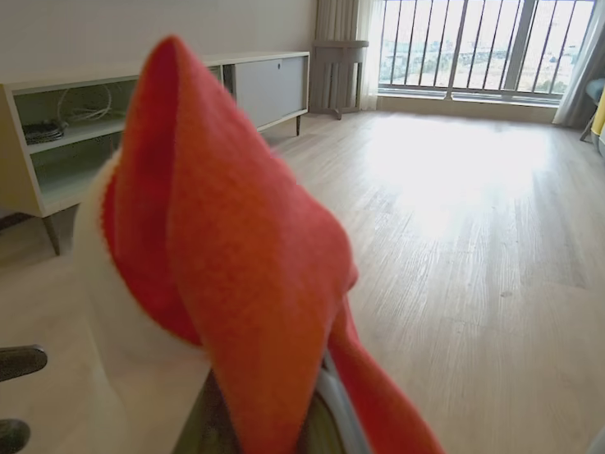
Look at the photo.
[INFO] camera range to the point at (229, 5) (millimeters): 2423
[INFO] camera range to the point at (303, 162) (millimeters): 2184
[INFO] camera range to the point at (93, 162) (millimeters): 1492
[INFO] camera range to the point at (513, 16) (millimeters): 3401
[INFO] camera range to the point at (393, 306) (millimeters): 1042
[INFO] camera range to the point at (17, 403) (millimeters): 721
